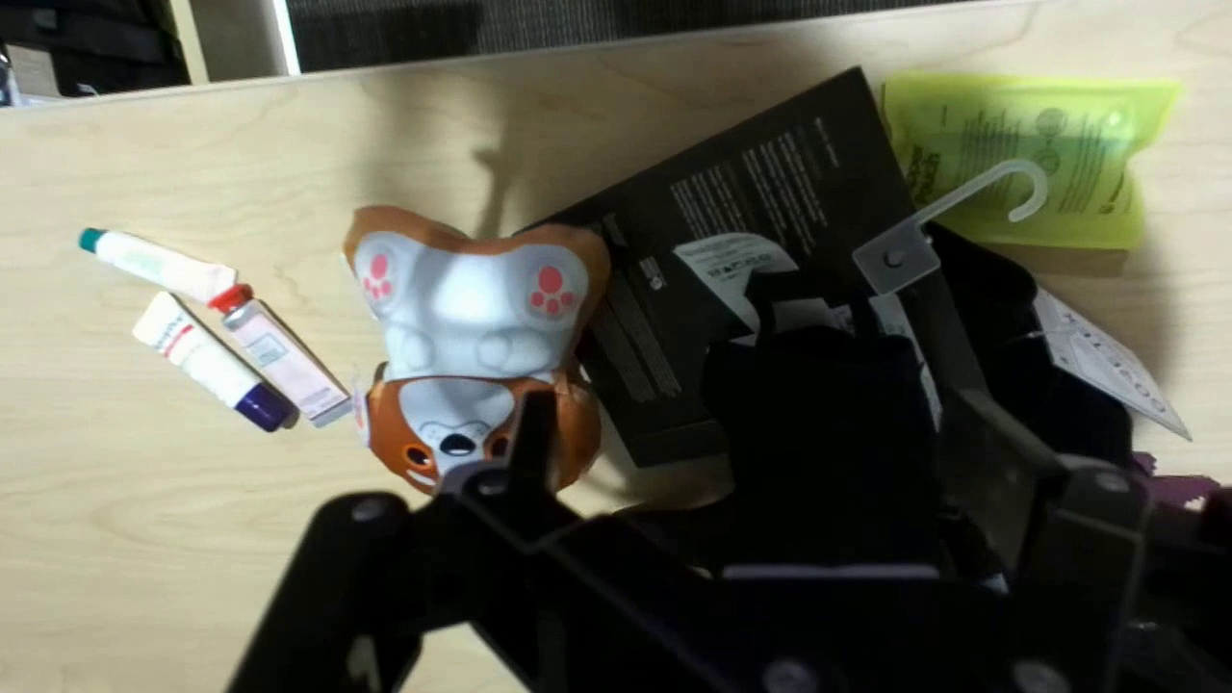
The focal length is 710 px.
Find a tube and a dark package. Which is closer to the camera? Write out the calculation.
Tube: at (168, 328), depth ≈ 34.3 cm
Dark package: at (793, 179), depth ≈ 24.2 cm
Comparison: 24.2 < 34.3
Closer to the camera: dark package
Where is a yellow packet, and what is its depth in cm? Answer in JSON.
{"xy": [968, 121], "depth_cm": 25.8}
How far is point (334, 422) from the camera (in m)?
0.36
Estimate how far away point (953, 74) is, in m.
0.26
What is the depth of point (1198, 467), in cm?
30.3
